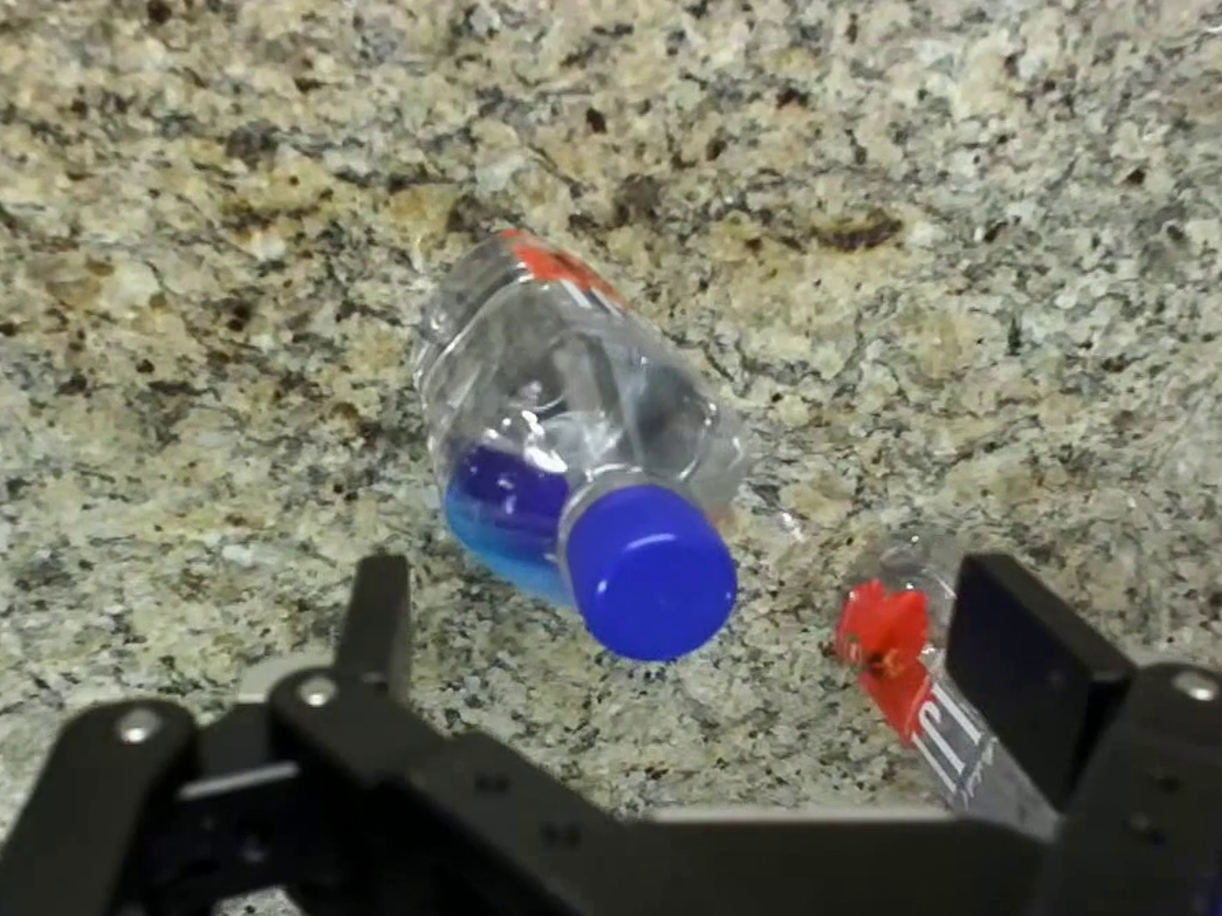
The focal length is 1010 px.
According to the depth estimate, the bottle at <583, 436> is 223 millimetres from the camera.
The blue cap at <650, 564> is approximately 30 millimetres in width.
